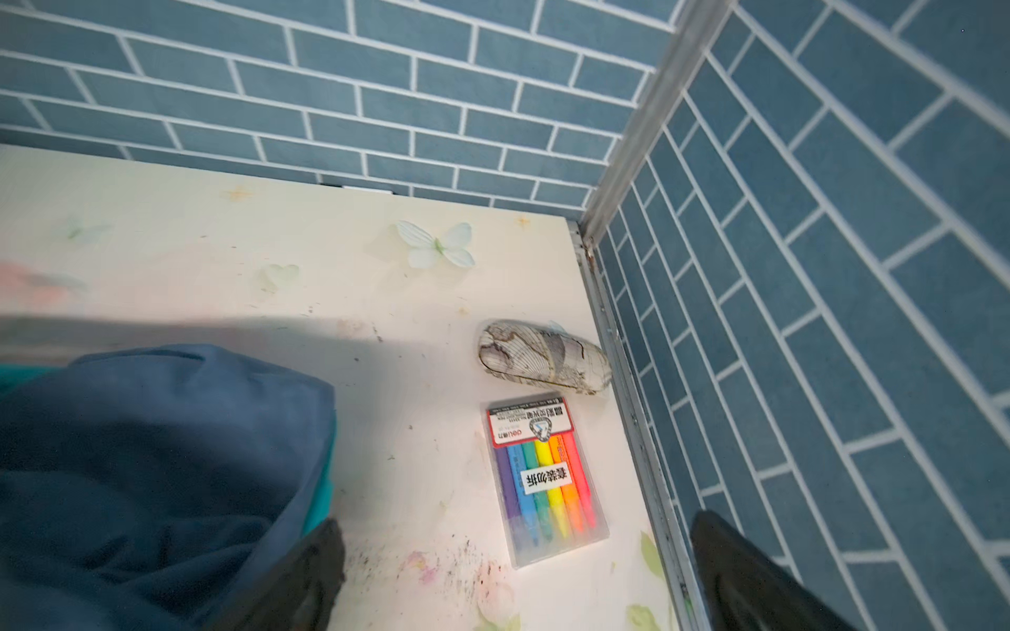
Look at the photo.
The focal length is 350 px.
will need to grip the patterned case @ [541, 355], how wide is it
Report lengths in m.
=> 0.069 m
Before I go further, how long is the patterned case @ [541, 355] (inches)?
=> 6.4 in
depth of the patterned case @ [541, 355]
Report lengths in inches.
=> 15.7 in
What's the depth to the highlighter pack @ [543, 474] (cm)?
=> 35.6 cm
